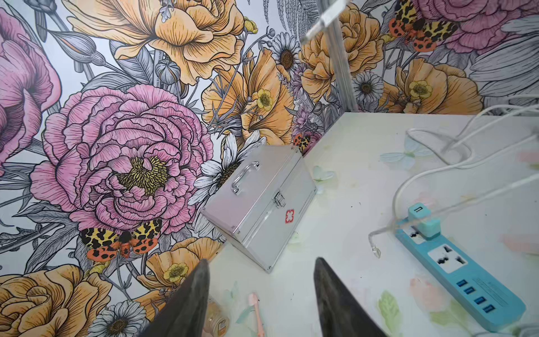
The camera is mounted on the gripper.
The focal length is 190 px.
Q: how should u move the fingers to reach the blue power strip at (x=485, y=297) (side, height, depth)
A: 11.7in right, 7.0in down and 3.5in forward to get there.
